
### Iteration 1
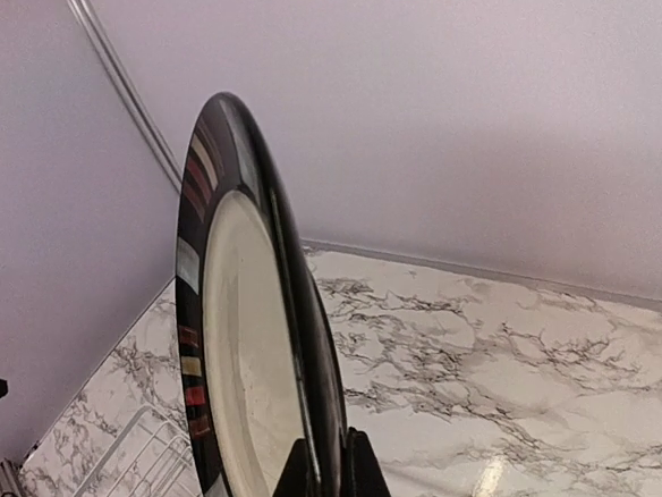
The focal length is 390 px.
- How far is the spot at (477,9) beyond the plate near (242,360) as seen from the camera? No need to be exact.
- around 0.13 m
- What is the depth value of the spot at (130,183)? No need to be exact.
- around 0.75 m
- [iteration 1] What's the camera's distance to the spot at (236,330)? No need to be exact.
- around 0.19 m

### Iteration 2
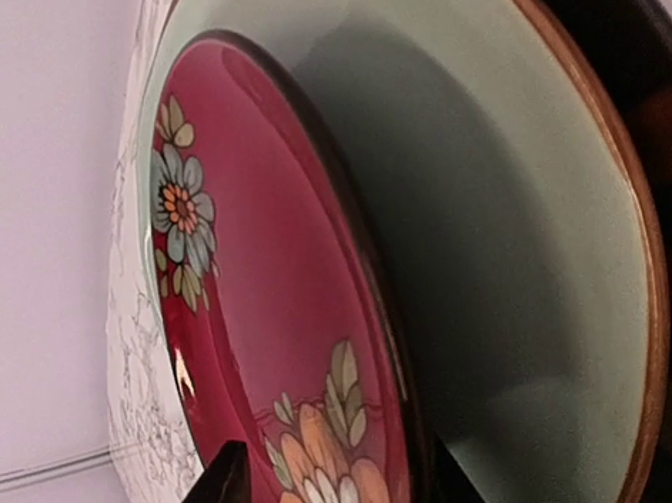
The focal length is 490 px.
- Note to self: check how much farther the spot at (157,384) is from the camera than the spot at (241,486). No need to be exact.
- around 0.29 m
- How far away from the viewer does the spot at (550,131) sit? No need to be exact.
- around 0.06 m
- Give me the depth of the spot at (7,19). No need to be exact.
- around 0.24 m
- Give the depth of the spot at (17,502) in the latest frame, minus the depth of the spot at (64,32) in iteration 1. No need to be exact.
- 0.22 m

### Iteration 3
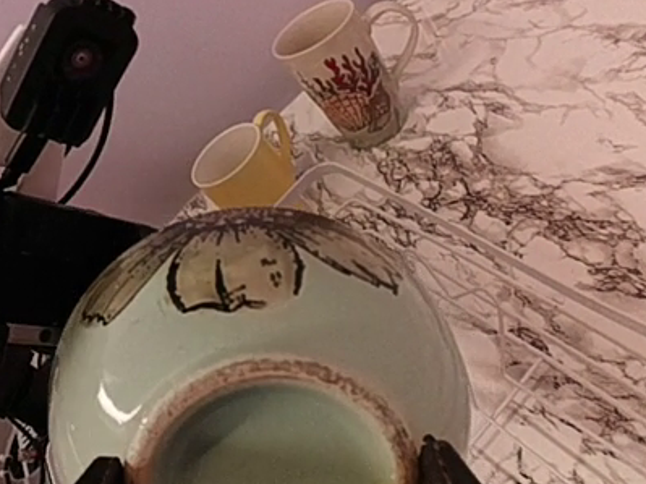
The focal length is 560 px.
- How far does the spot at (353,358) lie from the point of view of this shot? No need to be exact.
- around 0.10 m
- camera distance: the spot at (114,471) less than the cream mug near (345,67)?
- yes
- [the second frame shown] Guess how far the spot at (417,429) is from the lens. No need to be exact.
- around 0.07 m
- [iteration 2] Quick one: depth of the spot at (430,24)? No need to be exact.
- around 0.08 m
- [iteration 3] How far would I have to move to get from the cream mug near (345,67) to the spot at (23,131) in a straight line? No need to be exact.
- around 0.37 m
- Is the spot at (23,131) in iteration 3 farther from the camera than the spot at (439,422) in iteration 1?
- no
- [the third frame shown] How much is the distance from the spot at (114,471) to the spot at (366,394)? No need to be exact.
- around 0.05 m
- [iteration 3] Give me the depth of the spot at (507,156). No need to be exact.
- around 0.47 m
